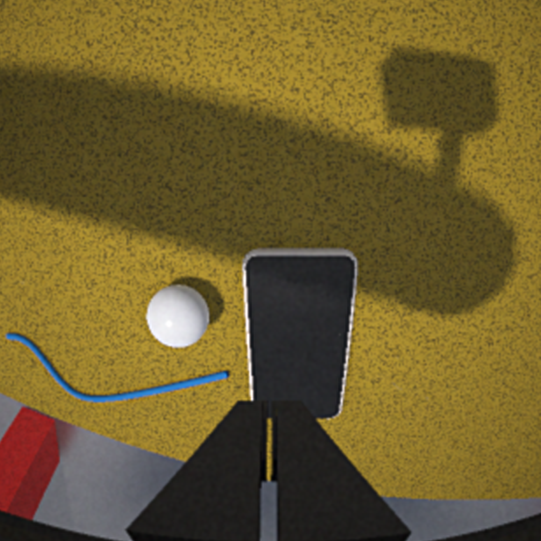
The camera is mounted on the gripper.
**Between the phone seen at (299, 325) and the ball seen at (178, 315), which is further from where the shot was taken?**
the phone

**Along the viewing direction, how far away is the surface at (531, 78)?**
The camera is 198 mm from the surface at (531, 78).

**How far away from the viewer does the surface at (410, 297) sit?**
The depth is 275 mm.

